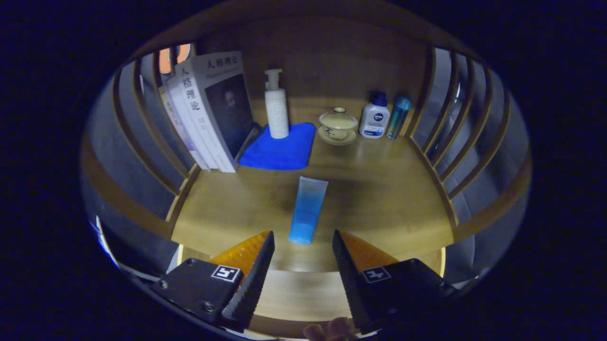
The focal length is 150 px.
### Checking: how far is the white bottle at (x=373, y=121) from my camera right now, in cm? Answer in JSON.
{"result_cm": 30.6}

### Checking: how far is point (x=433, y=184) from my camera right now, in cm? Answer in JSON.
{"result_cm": 24.3}

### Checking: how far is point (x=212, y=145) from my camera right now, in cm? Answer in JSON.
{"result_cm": 22.3}

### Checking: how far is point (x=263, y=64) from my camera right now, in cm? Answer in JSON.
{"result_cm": 22.4}

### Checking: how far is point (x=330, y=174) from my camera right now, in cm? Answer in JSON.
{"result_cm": 27.6}

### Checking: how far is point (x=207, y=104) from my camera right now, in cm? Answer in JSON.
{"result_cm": 16.3}

